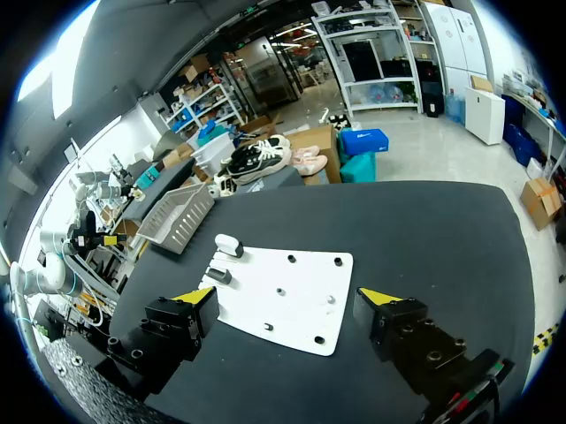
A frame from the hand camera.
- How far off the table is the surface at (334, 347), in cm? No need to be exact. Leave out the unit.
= 0
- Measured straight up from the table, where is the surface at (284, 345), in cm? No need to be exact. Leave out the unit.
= 0
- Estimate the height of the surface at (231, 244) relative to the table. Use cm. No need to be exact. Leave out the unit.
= 5
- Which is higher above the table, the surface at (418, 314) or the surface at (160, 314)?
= surface at (160, 314)
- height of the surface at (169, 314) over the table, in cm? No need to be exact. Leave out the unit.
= 22
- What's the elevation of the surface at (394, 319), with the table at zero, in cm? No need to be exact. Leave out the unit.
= 18
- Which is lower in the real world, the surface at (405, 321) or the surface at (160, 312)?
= surface at (405, 321)
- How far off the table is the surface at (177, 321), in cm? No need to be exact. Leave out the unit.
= 22
